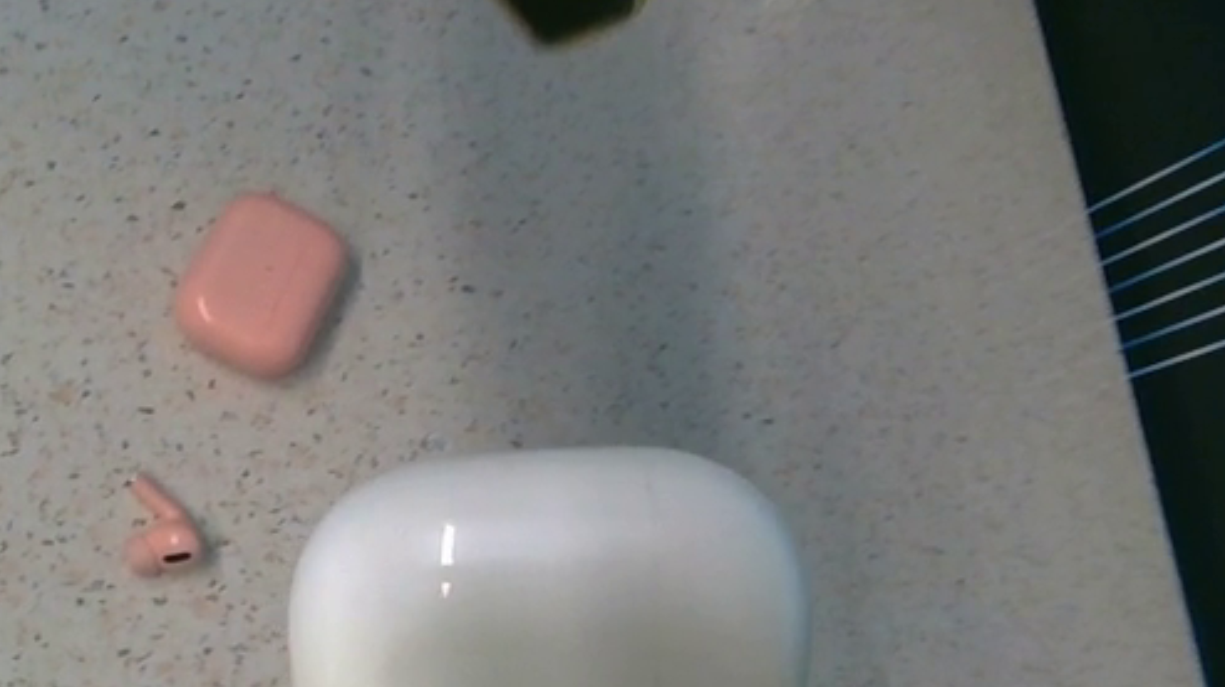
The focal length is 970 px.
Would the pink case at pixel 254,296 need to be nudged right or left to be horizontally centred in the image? right
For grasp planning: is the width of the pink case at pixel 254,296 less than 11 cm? Yes
